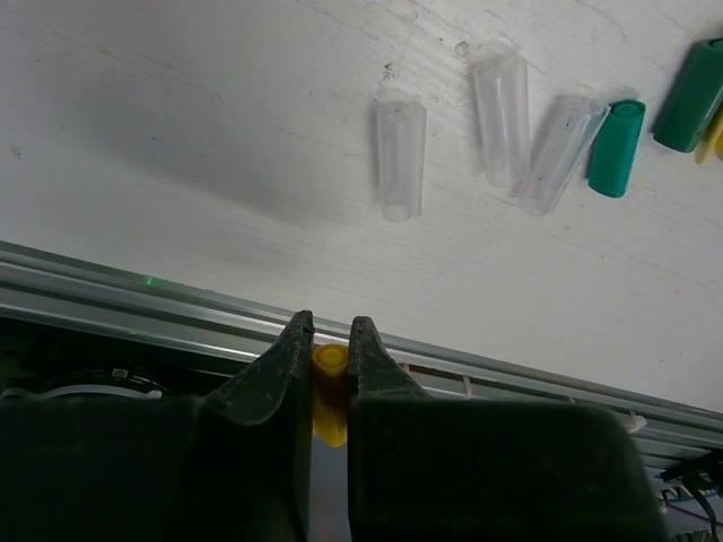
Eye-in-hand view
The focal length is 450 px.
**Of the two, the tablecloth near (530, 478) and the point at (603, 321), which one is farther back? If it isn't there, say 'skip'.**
skip

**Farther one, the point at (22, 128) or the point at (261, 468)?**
The point at (22, 128)

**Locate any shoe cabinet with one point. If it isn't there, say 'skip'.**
skip

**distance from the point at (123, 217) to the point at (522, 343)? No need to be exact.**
20 centimetres

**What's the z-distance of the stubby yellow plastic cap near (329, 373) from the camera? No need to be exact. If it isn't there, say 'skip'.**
12 centimetres

